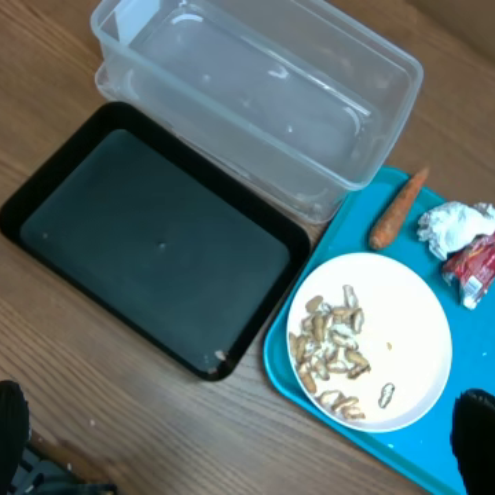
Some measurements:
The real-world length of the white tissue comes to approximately 8.9 cm.
